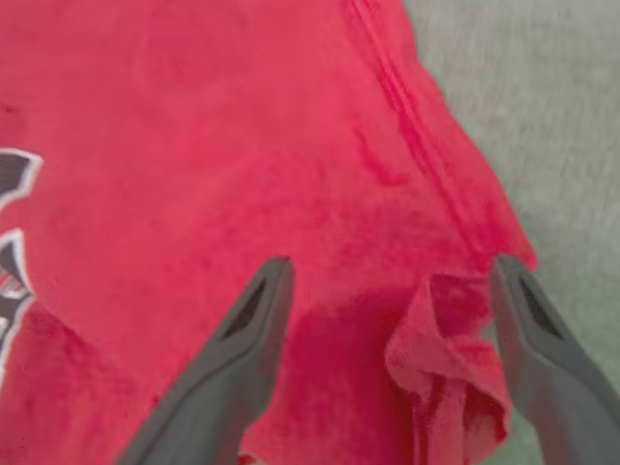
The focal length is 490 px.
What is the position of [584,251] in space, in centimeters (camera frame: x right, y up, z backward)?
(8.5, -0.7, -14.6)

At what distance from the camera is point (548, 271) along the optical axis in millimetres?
150

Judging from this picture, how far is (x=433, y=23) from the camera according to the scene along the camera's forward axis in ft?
0.570

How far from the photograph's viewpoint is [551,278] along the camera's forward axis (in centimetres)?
15.0

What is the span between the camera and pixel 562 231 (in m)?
0.149

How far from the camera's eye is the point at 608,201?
0.476 feet

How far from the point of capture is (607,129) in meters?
0.147

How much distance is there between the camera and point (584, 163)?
0.487ft

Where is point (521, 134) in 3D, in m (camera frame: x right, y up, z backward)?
(0.071, 0.033, -0.157)

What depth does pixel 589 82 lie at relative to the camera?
0.151 metres

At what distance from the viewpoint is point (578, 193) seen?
14.8 centimetres
